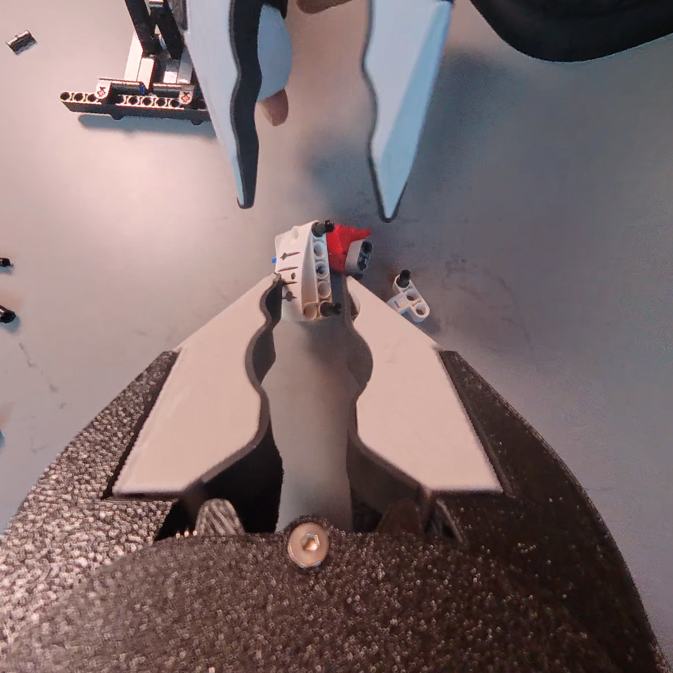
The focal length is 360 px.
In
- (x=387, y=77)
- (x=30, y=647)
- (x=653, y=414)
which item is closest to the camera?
(x=30, y=647)

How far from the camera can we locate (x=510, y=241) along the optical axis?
0.603ft

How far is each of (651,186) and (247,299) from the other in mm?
219

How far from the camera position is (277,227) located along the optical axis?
0.602ft

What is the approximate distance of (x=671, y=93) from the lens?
0.21m

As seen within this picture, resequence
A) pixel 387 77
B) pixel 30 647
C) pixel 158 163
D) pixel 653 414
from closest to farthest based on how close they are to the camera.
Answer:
pixel 30 647 → pixel 387 77 → pixel 653 414 → pixel 158 163

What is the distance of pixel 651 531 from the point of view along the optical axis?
15.4 cm

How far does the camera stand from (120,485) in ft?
0.21

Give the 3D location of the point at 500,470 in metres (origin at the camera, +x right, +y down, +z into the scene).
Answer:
(0.030, 0.025, 0.070)

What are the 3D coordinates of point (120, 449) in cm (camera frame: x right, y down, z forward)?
(-4.3, 2.2, 6.9)

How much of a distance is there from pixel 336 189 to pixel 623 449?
0.585 feet

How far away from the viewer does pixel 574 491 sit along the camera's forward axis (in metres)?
0.07

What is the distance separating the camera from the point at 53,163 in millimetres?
190

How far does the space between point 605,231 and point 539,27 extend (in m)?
0.12

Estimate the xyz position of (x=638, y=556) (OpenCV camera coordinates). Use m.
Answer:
(0.117, 0.085, 0.152)

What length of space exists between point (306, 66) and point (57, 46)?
16.2cm

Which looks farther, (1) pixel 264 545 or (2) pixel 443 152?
(2) pixel 443 152

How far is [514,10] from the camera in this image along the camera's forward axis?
20.3 cm

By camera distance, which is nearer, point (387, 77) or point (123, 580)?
point (123, 580)

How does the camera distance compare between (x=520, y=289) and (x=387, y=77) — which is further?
(x=520, y=289)

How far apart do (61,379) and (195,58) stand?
0.15m

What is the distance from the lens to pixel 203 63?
0.12m

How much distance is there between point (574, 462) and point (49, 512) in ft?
0.59
